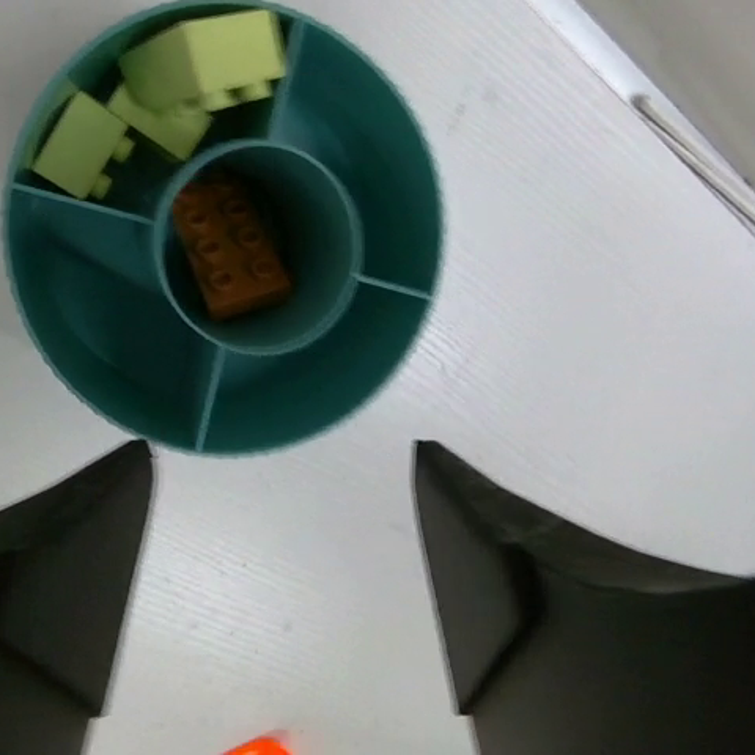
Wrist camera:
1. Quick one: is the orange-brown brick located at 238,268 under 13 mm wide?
no
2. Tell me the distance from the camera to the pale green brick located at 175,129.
Depth: 210 mm.
